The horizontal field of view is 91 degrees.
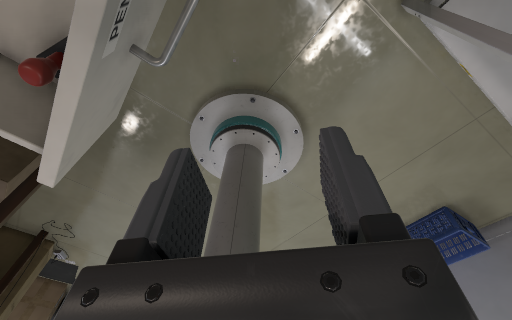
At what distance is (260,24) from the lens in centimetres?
90.9

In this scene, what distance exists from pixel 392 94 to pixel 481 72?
27.9 centimetres

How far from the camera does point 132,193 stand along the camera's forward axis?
1.545 metres

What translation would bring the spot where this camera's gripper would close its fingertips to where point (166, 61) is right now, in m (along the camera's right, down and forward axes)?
(-0.100, -0.111, 0.146)

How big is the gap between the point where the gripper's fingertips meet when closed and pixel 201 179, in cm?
3.1

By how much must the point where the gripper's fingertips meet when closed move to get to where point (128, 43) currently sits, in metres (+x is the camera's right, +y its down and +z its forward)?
(-0.131, -0.121, 0.124)

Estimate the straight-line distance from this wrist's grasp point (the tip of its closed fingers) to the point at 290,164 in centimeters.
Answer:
115.0

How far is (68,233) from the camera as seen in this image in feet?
6.150

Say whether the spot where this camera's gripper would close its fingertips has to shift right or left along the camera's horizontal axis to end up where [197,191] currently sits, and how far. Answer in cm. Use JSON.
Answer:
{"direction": "left", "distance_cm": 3.1}

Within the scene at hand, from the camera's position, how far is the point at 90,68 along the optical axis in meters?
0.202

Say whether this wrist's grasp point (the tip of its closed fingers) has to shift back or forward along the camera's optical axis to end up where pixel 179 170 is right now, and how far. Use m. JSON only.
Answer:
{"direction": "back", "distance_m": 0.021}

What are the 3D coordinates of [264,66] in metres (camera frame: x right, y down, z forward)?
(0.034, -0.371, 1.005)

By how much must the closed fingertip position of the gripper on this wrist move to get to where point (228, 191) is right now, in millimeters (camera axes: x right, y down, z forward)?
(-97, 106, 749)

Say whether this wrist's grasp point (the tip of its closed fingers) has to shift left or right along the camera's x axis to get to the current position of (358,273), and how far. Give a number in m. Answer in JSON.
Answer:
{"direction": "right", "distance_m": 0.021}

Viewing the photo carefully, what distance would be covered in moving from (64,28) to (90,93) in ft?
0.490

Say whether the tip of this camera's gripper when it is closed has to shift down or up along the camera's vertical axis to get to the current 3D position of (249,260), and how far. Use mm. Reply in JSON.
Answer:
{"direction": "down", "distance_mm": 22}

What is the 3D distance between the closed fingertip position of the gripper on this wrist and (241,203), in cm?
71.8

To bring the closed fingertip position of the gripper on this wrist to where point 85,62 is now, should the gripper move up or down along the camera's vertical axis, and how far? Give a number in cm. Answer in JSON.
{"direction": "up", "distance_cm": 7.8}

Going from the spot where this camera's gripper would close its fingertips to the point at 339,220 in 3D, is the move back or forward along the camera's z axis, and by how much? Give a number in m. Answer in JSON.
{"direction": "back", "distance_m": 0.039}

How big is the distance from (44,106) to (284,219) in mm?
1458
